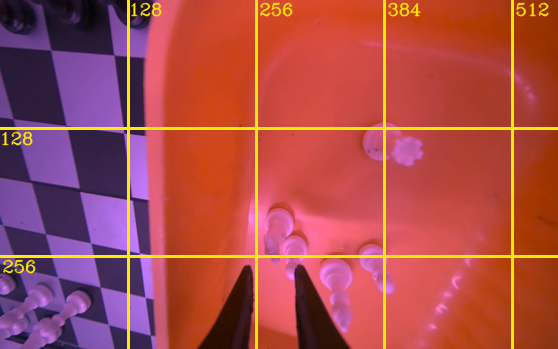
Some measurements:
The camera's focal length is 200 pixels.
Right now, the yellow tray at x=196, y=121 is 7.5 centimetres from the gripper tips.
